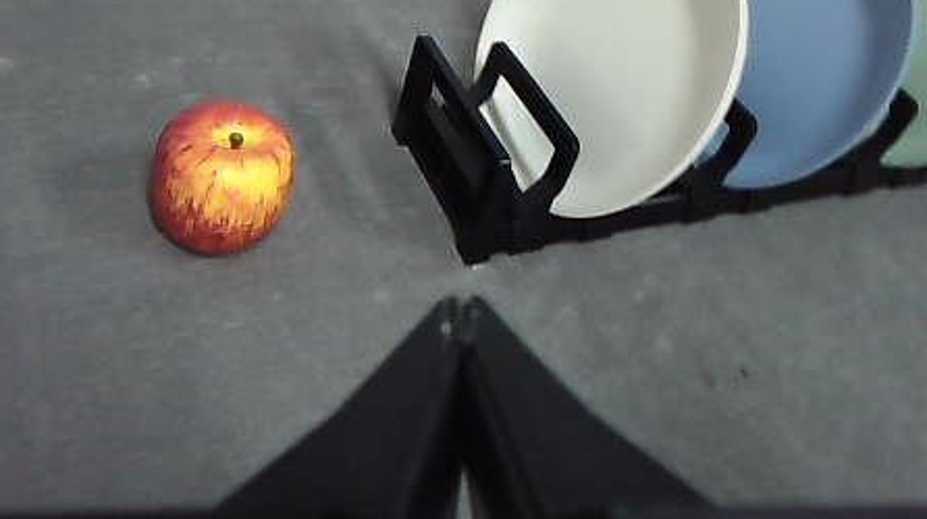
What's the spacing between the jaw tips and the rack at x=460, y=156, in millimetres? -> approx. 413 millimetres
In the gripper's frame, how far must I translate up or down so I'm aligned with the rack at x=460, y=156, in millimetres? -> 129 millimetres down
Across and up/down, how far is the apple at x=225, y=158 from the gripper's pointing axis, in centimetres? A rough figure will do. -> 12 centimetres to the left, 10 centimetres down
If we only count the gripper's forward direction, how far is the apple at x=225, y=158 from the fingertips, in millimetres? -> approx. 315 millimetres
